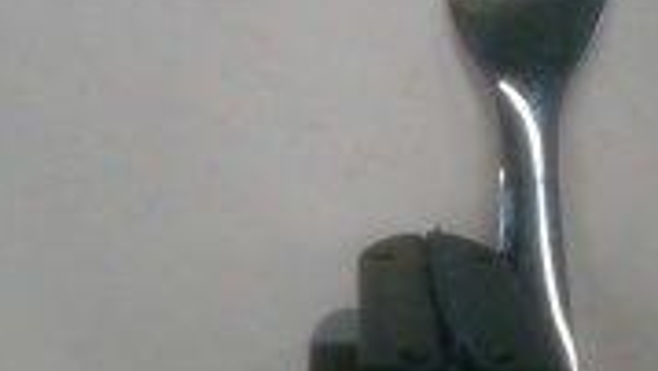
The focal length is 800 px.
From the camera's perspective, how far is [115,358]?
124mm

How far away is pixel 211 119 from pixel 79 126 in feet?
0.074

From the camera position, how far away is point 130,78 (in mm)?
132

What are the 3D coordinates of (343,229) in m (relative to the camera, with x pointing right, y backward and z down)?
(0.002, -0.121, 0.007)

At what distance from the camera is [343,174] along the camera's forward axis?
0.401 ft

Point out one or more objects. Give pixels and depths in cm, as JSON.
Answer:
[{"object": "fork", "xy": [531, 5], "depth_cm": 12.0}]

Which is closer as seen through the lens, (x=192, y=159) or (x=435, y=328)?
(x=435, y=328)

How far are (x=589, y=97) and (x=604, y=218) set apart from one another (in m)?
0.018

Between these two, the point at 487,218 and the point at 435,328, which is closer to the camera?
the point at 435,328

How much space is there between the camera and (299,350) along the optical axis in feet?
0.388

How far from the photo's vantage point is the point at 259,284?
122 millimetres

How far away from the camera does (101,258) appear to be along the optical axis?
0.418ft

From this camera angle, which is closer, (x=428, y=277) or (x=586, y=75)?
(x=428, y=277)

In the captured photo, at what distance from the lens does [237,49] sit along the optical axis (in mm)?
129

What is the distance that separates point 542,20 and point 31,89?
0.272 feet

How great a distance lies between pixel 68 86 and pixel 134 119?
0.013m

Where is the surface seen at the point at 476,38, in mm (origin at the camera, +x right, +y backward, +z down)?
(22, -121, -22)

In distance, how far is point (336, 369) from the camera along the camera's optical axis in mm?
86
